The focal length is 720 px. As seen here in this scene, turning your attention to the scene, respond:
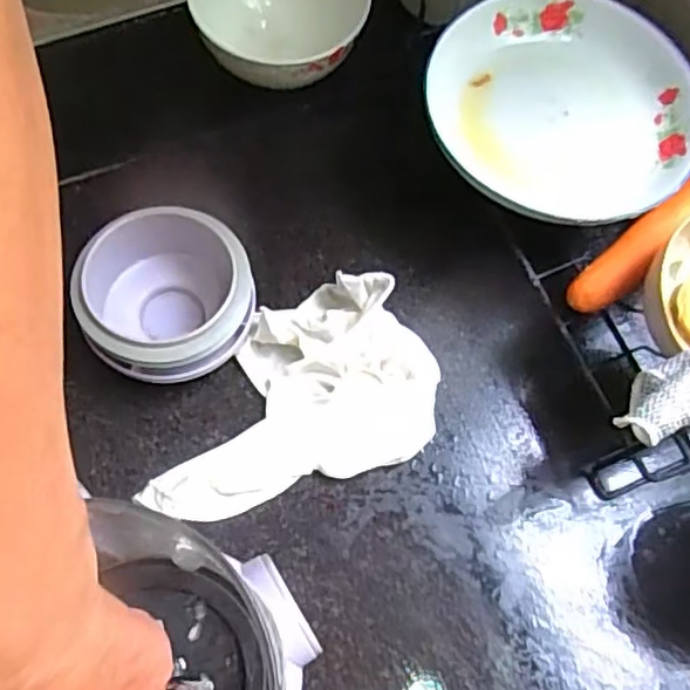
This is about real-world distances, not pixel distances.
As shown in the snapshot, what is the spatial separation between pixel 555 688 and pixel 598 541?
0.326 ft

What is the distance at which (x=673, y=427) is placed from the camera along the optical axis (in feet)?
1.234

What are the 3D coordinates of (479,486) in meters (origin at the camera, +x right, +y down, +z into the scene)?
(0.092, 0.097, 0.485)

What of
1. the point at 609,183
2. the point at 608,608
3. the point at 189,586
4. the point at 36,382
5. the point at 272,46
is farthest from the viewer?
the point at 272,46

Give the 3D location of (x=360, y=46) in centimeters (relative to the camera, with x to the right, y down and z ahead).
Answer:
(1.1, -22.7, 57.4)

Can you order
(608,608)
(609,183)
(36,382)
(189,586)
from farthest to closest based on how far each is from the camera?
1. (609,183)
2. (608,608)
3. (189,586)
4. (36,382)

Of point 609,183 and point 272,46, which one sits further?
point 272,46

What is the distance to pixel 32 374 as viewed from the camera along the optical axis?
17.3 centimetres

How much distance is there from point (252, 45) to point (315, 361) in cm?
29.1

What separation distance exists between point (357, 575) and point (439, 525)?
6.5cm

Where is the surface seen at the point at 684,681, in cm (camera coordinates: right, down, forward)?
(21.6, 21.4, 44.5)

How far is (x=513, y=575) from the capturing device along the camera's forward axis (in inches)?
18.25

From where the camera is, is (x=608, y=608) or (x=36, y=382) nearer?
(x=36, y=382)

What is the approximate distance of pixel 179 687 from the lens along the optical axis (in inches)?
12.10

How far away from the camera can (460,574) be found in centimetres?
46.2

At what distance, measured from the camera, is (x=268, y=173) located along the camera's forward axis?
599mm

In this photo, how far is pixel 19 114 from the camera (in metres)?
0.165

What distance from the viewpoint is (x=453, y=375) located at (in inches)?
20.38

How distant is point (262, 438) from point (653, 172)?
12.52 inches

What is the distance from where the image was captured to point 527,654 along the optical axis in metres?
0.444

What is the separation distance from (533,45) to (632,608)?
39.5cm

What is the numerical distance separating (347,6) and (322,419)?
341 millimetres
